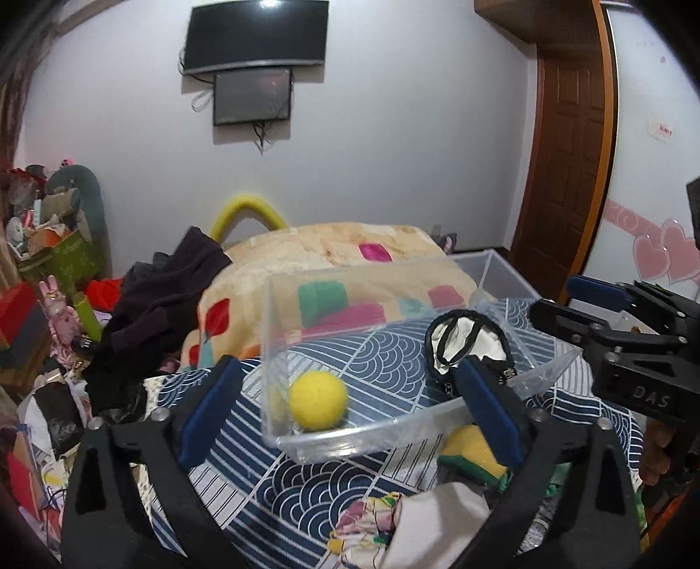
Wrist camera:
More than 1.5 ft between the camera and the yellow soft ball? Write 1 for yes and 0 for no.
0
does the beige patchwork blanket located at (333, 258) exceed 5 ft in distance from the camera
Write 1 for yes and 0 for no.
0
